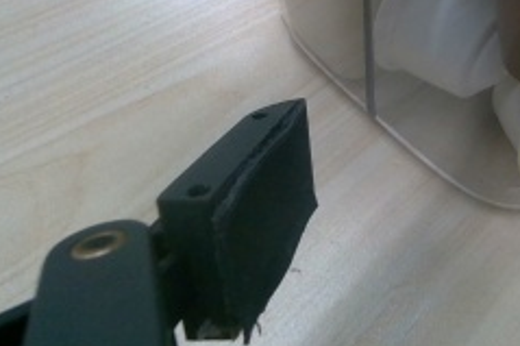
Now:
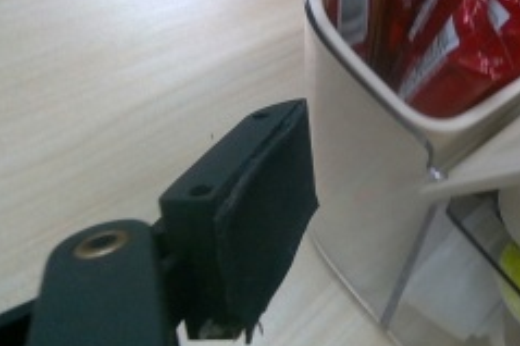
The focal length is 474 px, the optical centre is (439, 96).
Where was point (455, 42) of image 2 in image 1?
out of view
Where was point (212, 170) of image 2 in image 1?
on the gripper
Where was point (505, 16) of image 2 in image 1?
out of view
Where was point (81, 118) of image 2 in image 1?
out of view
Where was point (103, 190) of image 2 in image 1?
out of view
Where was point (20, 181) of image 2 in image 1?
out of view
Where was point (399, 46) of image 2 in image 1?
out of view
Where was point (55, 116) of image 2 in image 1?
out of view
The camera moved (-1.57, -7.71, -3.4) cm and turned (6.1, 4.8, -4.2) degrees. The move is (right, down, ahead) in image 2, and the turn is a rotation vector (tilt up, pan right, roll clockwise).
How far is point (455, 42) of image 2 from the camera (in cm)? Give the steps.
Same point in image 1: out of view, so can't triangulate
Depth by eye ≈ 12.9 cm
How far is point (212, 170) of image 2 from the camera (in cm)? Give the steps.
Same point in image 1: it moves with the camera, so can't triangulate
Depth by eye ≈ 6.9 cm
